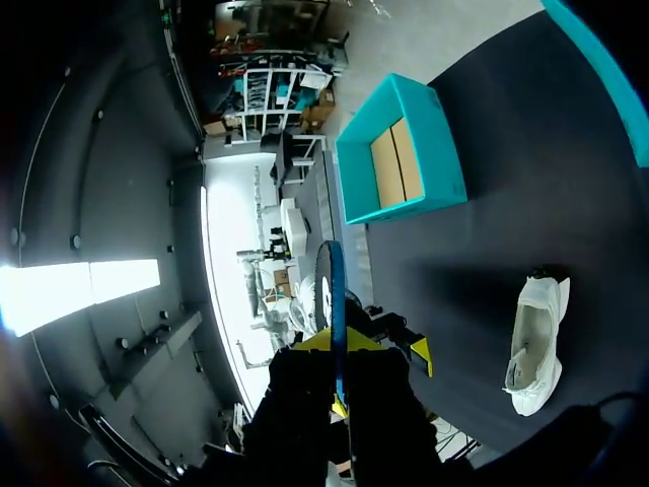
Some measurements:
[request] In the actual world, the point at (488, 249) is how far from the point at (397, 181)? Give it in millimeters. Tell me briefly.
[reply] roughly 352 millimeters
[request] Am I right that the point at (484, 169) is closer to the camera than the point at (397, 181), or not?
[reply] Yep
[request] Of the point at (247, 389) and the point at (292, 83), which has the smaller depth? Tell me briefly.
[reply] the point at (292, 83)
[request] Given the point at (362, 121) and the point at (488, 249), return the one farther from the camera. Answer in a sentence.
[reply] The point at (362, 121) sits farther back.
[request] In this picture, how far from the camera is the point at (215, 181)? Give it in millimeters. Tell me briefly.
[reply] 4071 millimeters.
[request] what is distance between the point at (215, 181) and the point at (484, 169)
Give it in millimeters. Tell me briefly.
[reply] Estimated: 5076 millimeters.
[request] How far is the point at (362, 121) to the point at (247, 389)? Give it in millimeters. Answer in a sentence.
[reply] They're about 5984 millimeters apart.
